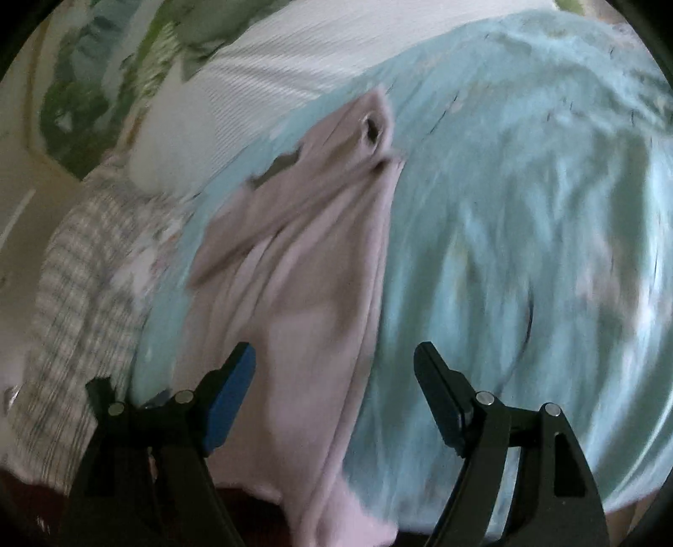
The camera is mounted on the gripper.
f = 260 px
Based on this photo, what's the distance between the surface at 438,211 and the surface at 343,91, in m?
Answer:
0.429 metres
I need to know which is nearer the camera, the surface at 438,211 or the surface at 214,79.
Answer:
the surface at 438,211
Is the surface at 163,352 further away from the camera than the surface at 241,370? (yes/no)
Answer:
yes
How far is the surface at 343,91 from me, looking through this camera, in m?
Answer:
0.432 metres
Please tell me the depth of the surface at 205,131 as seen from the camera. Give it in m.
Answer:
0.572 metres
In this picture, how far from the camera is the surface at 404,163, in m?
Answer:
0.230 metres
I'd like to know the distance between the surface at 214,79 and the surface at 241,370. Give it in m.
Answer:
0.676 metres
